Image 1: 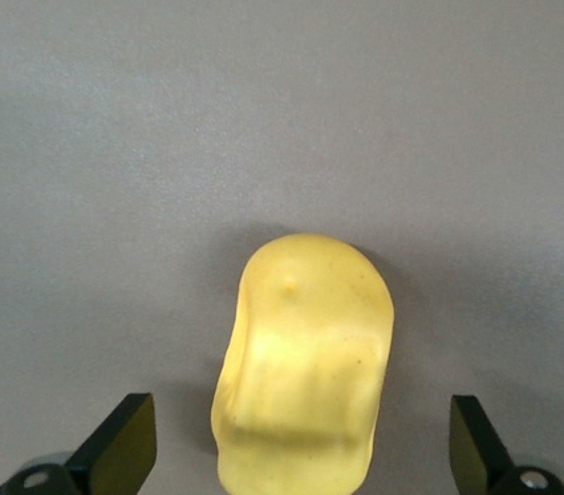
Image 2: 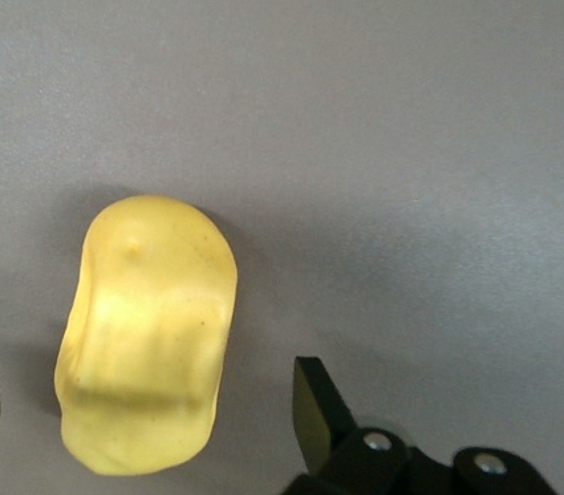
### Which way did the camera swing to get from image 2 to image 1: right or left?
left

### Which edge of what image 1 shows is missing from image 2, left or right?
left

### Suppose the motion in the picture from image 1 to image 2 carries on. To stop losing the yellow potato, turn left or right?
left

